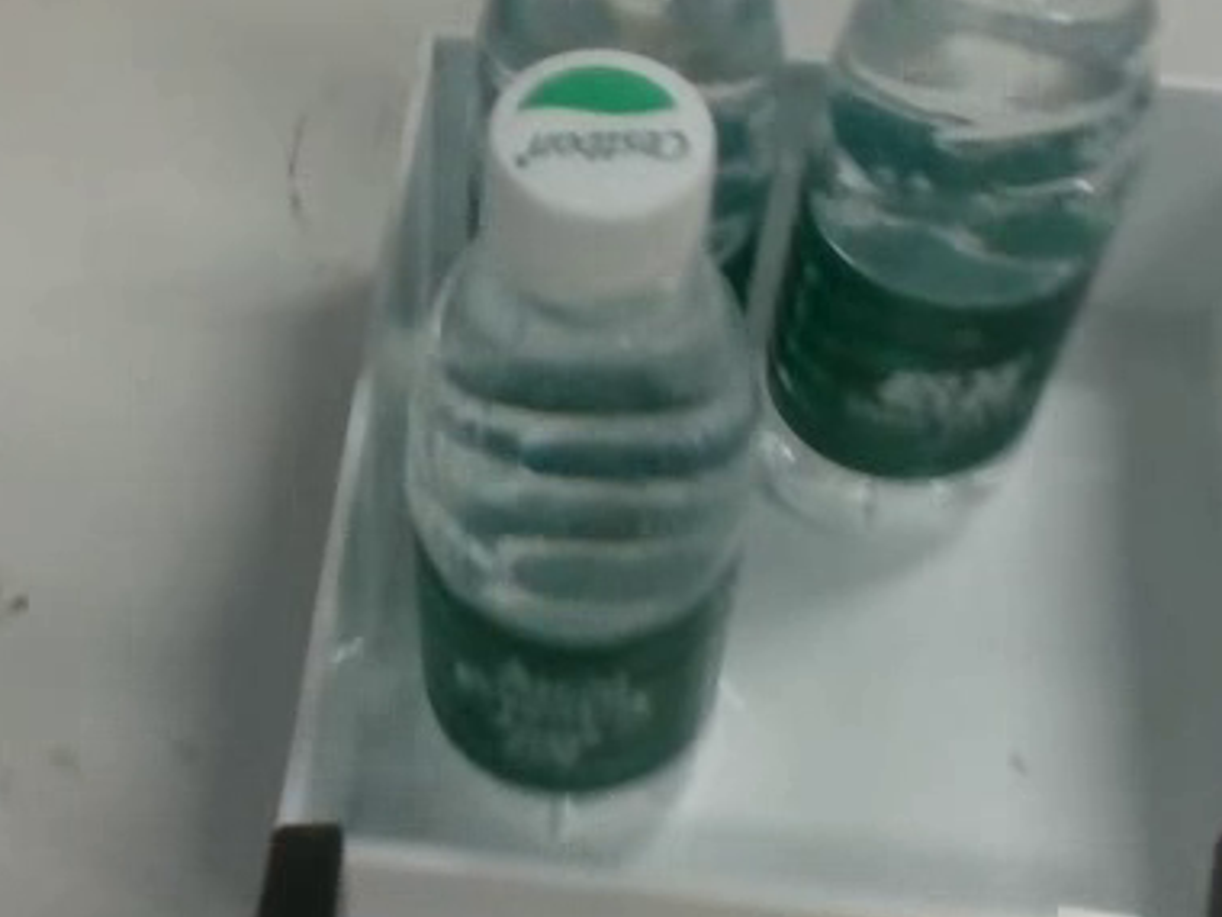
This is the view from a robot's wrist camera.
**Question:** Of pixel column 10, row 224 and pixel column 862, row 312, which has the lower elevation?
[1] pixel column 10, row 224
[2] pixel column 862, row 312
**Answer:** [1]

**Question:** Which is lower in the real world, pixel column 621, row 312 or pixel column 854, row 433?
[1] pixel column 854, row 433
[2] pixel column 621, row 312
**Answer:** [1]

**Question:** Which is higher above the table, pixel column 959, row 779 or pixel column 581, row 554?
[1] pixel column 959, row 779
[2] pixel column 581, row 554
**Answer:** [2]

